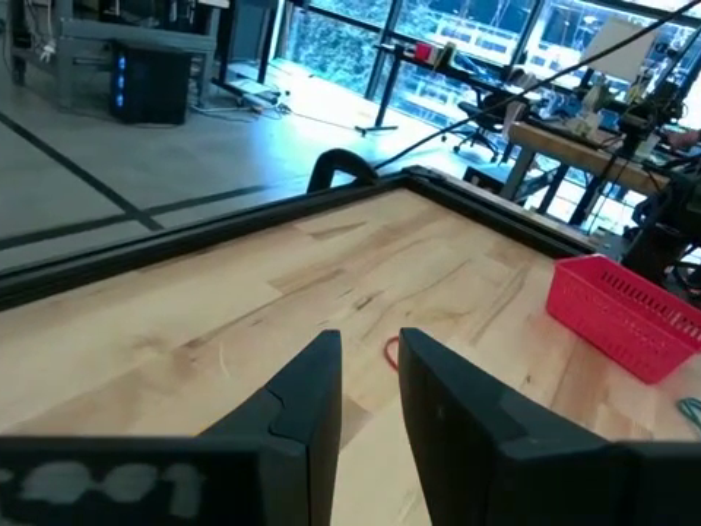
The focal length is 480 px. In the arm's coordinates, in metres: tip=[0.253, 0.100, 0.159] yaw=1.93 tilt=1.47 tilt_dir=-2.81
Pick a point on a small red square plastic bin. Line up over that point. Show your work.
Small red square plastic bin: pixel (647, 329)
Spot straight below the gripper: below the image
Gap right in the image ≈ 0.324 m
Gap up in the image ≈ 0.279 m
Image right, in the arm's axes = (cos(yaw), sin(yaw)) = (cos(1.93), sin(1.93)) = (-0.352, 0.936)
Image up, in the arm's axes = (-sin(yaw), cos(yaw)) = (-0.936, -0.352)
Move = gap right * image right + gap up * image up = 0.324 * (-0.352, 0.936) + 0.279 * (-0.936, -0.352) = (-0.375, 0.205) m
Target = tip + move = (0.253, 0.100) + (-0.375, 0.205) = (-0.122, 0.305) m
Length of the move = sqrt((-0.375)^2 + 0.205^2) = 0.427 m
Lined up already (within 0.02 m)? 0.427 >= 0.02, so no
